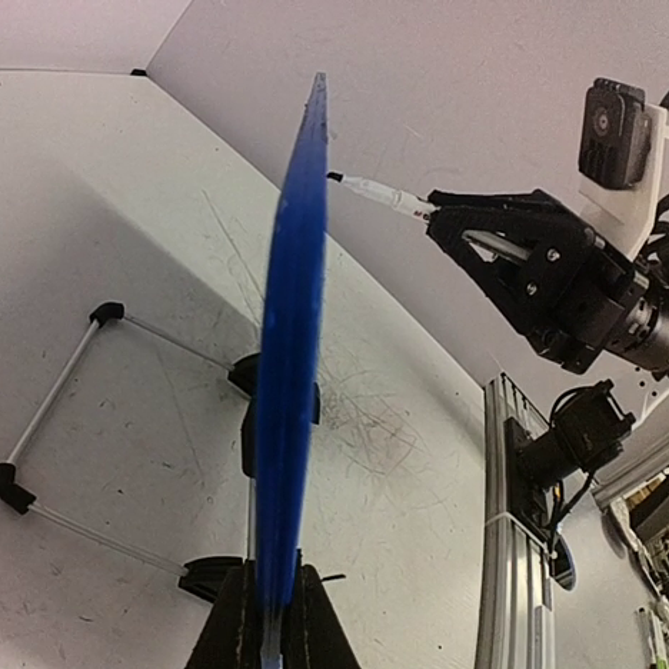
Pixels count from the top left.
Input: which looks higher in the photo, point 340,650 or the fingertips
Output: The fingertips
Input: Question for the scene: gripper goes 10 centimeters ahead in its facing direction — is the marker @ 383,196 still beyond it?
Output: Yep
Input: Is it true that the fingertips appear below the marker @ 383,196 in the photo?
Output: Yep
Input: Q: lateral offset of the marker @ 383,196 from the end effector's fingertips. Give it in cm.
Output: 4.9 centimeters right
